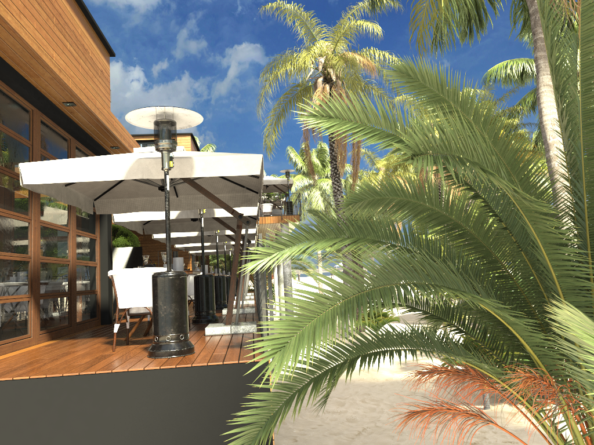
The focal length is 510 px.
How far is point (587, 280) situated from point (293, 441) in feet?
17.1

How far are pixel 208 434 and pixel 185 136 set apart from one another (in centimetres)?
1982

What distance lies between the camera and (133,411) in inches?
150

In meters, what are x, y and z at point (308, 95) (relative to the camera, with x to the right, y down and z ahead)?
(0.47, -4.88, 21.37)

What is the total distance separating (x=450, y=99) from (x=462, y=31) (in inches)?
527

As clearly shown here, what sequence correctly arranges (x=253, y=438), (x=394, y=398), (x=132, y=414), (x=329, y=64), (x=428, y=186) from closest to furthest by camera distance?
(x=253, y=438) < (x=132, y=414) < (x=428, y=186) < (x=394, y=398) < (x=329, y=64)

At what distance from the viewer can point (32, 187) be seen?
532 cm

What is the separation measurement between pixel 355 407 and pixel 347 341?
8.66 meters

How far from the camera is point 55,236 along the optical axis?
22.3 feet

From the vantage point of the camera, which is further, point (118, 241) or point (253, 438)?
point (118, 241)

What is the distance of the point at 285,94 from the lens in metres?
21.4

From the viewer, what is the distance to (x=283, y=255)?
4129 millimetres

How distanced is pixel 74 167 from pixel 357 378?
341 inches

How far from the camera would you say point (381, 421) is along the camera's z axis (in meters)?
8.55

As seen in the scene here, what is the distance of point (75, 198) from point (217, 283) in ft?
16.0

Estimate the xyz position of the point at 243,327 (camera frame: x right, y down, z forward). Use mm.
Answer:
(-616, 1314, 5902)

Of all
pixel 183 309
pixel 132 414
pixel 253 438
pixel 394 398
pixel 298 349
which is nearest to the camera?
pixel 298 349

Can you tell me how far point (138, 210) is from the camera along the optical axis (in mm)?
7435

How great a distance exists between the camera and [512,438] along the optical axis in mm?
7023

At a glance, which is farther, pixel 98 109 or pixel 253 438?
pixel 98 109

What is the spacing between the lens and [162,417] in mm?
3829

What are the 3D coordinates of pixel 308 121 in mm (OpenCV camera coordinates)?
(80, -646, 3633)

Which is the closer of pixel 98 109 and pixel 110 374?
pixel 110 374
